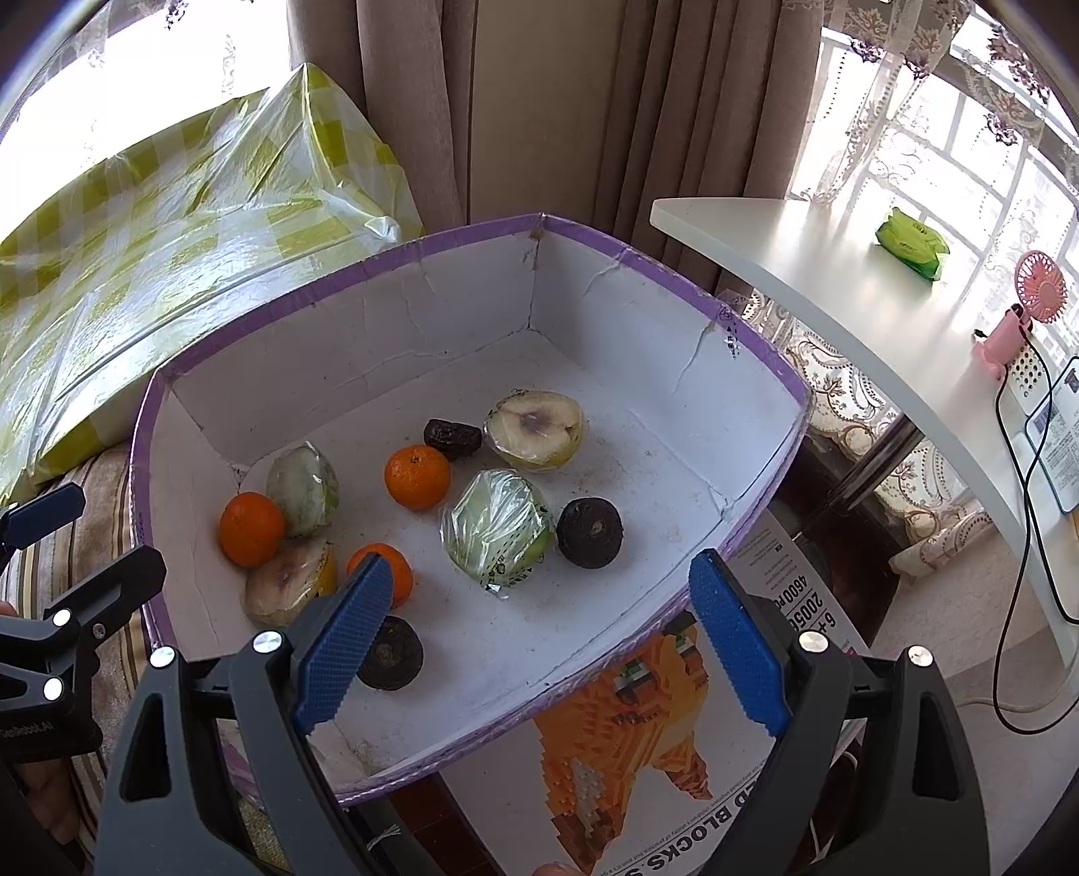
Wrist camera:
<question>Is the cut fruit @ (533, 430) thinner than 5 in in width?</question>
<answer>Yes.</answer>
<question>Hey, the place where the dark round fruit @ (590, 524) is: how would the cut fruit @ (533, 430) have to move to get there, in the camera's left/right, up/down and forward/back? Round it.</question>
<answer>Right 1 in, down 2 in and back 1 in.</answer>
